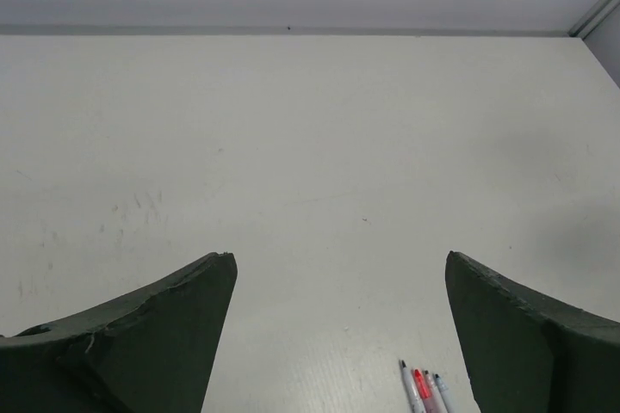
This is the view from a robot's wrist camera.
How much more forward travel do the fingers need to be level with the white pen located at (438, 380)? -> 19 mm forward.
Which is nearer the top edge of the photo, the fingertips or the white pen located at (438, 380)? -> The fingertips are closer to the top edge than the white pen located at (438, 380).
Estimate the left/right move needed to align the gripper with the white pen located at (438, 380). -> Something like 93 mm right.
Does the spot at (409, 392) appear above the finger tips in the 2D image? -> No.
